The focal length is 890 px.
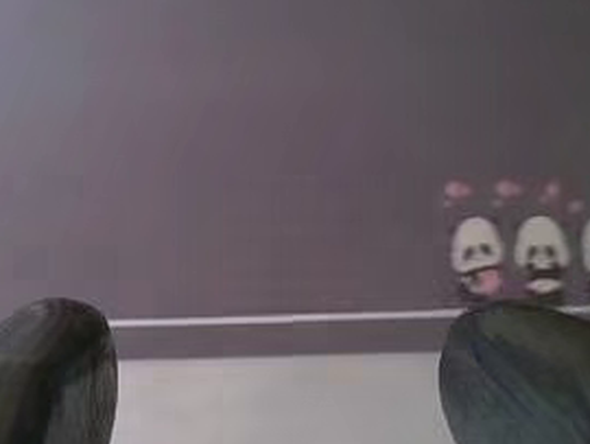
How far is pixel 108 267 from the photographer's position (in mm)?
655

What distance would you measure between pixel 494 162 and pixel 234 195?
0.661 ft

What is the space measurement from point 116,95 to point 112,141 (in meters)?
0.037

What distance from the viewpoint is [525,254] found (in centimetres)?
67.9

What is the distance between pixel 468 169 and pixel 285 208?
0.474 feet

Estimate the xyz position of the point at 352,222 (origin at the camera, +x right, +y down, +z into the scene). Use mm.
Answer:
(42, 0, 676)

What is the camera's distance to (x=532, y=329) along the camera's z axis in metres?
0.089

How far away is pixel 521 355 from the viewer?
8.5 cm

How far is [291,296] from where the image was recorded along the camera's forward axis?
66.3cm

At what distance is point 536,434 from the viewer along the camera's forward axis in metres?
0.078

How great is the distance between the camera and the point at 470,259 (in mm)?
677

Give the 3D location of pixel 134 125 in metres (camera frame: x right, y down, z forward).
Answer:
(-0.125, -0.074, 0.676)

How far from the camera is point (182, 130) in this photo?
678mm

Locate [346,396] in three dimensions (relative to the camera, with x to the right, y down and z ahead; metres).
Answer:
(0.037, 0.131, 0.655)

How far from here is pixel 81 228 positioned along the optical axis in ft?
2.161

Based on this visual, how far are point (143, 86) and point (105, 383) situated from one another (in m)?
0.609
